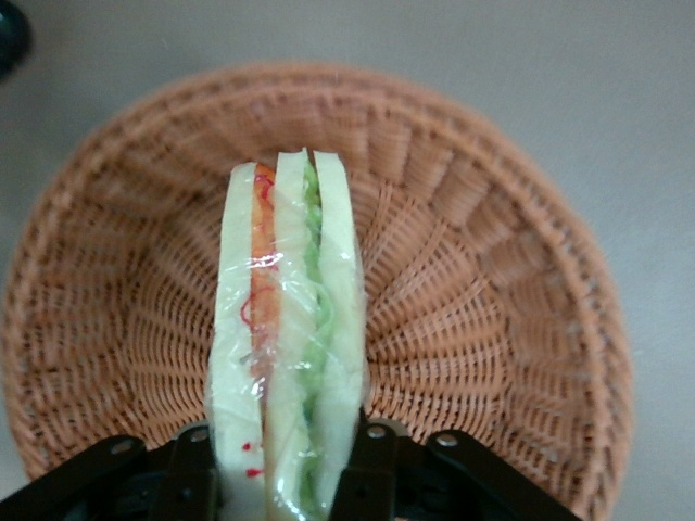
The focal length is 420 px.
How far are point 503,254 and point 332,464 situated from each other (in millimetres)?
122

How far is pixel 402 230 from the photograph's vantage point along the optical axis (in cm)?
21.2

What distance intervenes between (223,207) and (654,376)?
242 mm

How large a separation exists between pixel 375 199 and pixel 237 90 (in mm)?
80

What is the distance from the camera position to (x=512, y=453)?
209 millimetres

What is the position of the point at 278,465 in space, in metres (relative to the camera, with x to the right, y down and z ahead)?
(-0.019, 0.052, 0.109)

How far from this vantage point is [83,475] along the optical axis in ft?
0.333

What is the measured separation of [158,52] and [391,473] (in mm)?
241

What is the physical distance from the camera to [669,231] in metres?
0.207

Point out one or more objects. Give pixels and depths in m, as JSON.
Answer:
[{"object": "reddish-brown wicker basket", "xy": [478, 272], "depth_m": 0.209}, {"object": "sandwich", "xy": [288, 327], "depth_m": 0.122}]

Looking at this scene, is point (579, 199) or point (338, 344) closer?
point (338, 344)

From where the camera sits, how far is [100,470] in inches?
4.17

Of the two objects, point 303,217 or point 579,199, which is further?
point 579,199

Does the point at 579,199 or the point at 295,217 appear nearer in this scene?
the point at 295,217

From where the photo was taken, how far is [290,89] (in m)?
0.170

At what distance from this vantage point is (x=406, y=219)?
21.1cm

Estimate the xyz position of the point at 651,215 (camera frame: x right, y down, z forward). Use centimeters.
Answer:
(14.9, -2.5, 20.8)

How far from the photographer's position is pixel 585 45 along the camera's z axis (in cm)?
20.1
